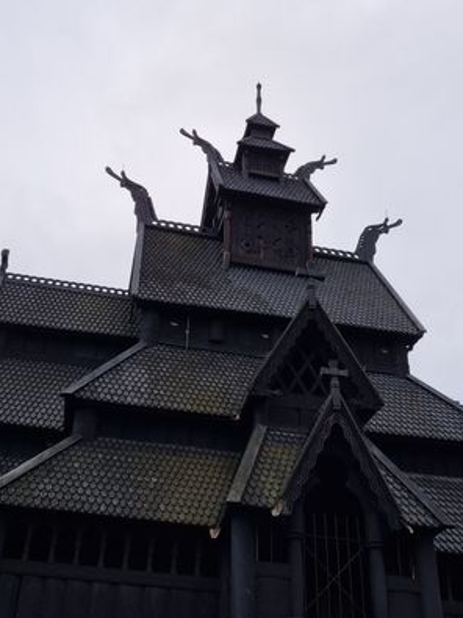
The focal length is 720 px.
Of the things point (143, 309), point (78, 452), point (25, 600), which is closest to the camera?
point (25, 600)

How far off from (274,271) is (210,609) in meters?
14.2

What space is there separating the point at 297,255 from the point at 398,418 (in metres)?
9.08

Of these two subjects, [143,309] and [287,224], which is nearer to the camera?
[143,309]

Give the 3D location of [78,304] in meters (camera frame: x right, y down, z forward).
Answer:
(-5.11, -0.15, 24.05)

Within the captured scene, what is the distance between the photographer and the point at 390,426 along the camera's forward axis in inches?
797

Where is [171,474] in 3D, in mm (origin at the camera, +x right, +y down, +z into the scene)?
(-1437, 3958, 16966)

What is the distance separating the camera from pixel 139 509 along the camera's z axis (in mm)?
15489

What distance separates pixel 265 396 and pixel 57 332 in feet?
26.9

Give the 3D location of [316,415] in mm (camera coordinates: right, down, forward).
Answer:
(2045, 2560, 17290)

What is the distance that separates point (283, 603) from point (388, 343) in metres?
12.2

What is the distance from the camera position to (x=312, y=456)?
15078 millimetres

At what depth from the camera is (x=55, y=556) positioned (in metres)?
15.2

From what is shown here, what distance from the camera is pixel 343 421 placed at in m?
15.8

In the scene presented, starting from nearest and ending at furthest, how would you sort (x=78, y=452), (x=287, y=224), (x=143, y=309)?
(x=78, y=452) → (x=143, y=309) → (x=287, y=224)

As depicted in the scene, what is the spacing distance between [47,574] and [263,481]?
501 centimetres

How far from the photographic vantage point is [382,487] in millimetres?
15107

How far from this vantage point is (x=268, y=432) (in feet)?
56.3

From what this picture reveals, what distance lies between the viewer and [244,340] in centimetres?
2303

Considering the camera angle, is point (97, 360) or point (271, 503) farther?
point (97, 360)

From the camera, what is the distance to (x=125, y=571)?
15211 millimetres

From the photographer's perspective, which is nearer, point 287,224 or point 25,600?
point 25,600

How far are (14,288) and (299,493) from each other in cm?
1356
